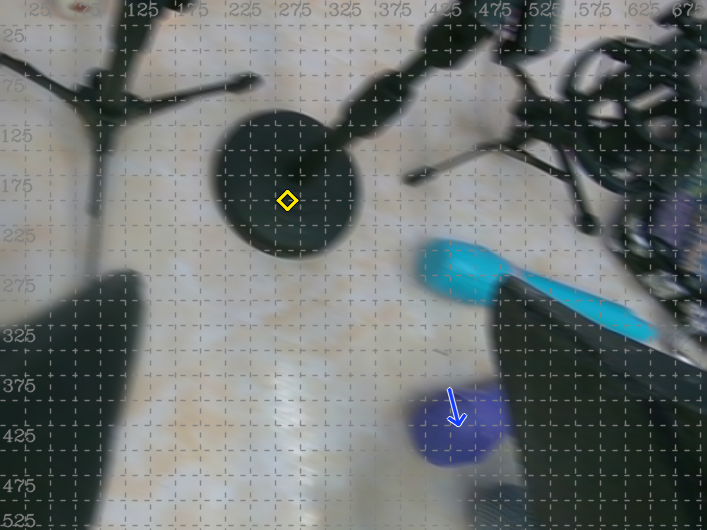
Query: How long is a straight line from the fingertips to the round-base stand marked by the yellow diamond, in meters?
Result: 0.29m
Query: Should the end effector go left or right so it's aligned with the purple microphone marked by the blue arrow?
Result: Right
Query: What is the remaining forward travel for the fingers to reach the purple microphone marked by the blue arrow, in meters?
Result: 0.07m
